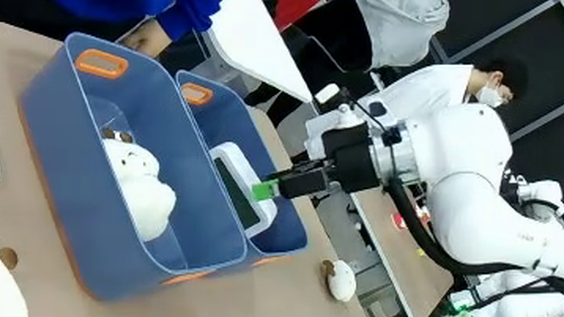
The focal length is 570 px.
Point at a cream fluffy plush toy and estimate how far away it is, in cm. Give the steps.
Position in the image: (150, 201)
Endpoints: (128, 142), (163, 231)
Size in the image = √((163 - 128)² + (231 - 142)²) = 96 px
Physical size ≈ 10.8 cm
Depth = focal length × physical size / size in the image = 570 × 10.8 / 96 = 64.1 cm
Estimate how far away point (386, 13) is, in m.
2.671
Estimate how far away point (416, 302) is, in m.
2.094
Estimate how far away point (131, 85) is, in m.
0.710
